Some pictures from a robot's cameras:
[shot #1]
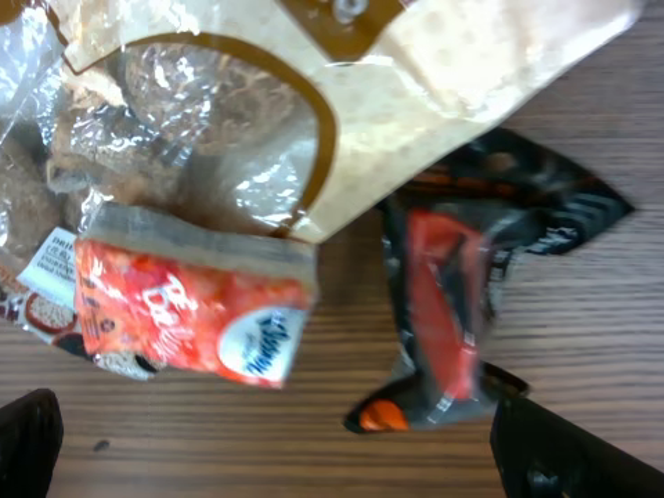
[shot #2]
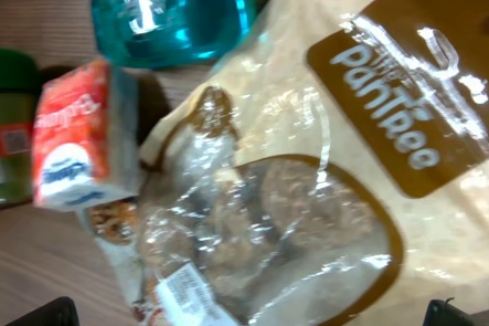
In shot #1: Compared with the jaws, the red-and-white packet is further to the left in the image.
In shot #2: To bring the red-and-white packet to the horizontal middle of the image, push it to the right.
